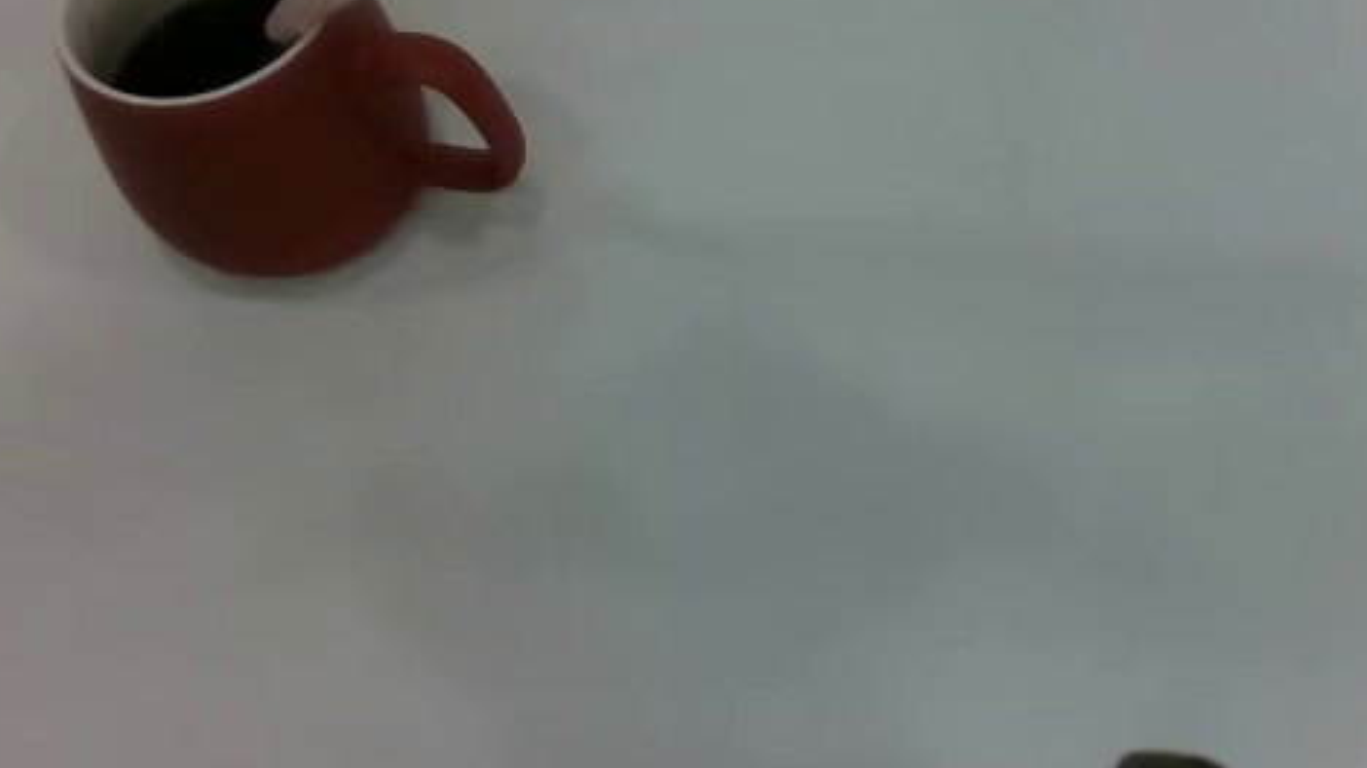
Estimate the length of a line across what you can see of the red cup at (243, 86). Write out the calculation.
Actual size ≈ 9.0 cm
Opposite edges: (100, 154), (386, 19)
Apparent size = √((386 - 100)² + (154 - 19)²) = 316 px
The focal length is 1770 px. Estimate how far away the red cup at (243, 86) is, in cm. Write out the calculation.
Depth = focal length · actual size / apparent size = 1770 · 9.0 / 316 = 50.4 cm
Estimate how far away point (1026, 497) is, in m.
0.53
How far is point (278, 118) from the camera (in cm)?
51.1
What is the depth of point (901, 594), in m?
0.51
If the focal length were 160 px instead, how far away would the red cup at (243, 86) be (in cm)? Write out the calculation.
Depth = focal length · actual size / apparent size = 160 · 9.0 / 316 = 4.6 cm
